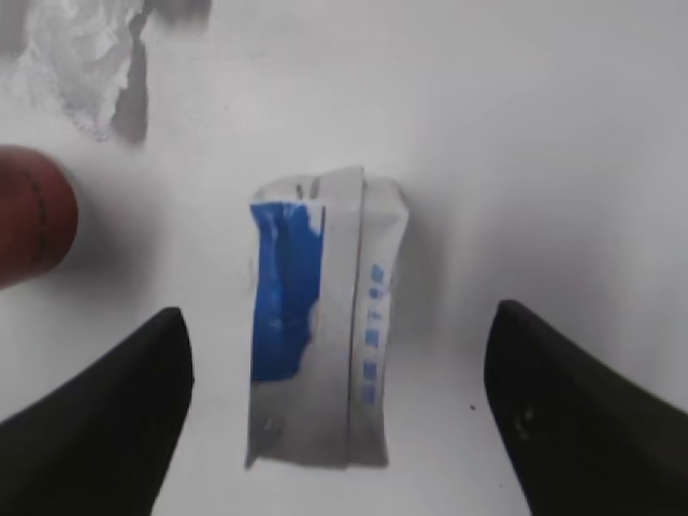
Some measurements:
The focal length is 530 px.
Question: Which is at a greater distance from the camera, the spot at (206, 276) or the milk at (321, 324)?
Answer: It would be the spot at (206, 276).

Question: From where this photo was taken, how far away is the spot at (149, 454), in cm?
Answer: I'd estimate 9.9 cm.

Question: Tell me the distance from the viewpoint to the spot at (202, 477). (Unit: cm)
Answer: That's 24.0 cm.

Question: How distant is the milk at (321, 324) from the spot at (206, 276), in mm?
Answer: Looks like 117 mm.

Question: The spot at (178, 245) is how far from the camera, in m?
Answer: 0.226 m, roughly.

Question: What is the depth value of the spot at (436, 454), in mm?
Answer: I'd say 235 mm.

